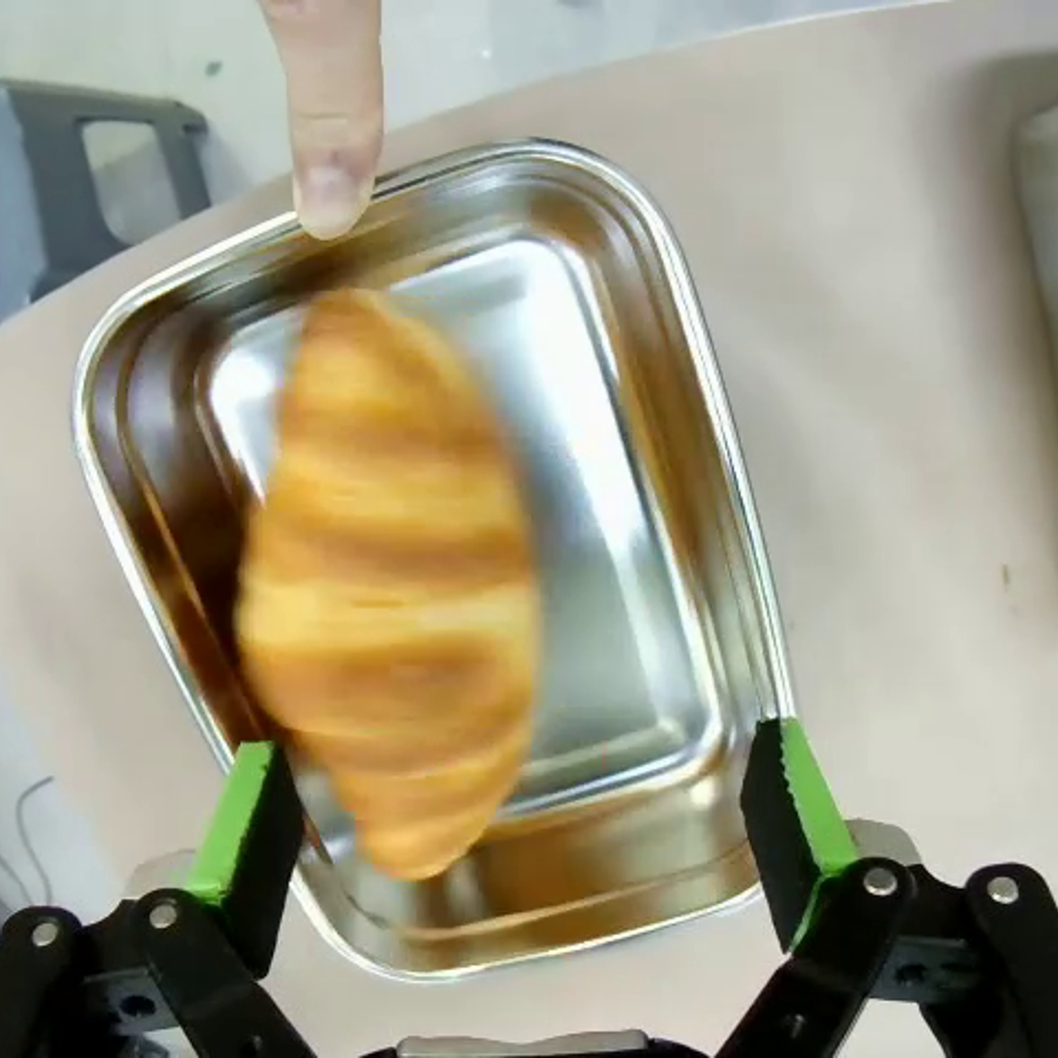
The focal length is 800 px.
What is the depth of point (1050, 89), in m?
0.16
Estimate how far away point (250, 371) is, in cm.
19.9
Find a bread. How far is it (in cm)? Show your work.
Location: (389, 598)
Edge pixels: (239, 584), (536, 584)
Apparent size = 536 - 239 = 297 px
Actual size ≈ 6.3 cm
Distance from the camera = focal length · actual size / apparent size = 800 · 6.3 / 297 = 17.0 cm
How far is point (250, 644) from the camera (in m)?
0.16
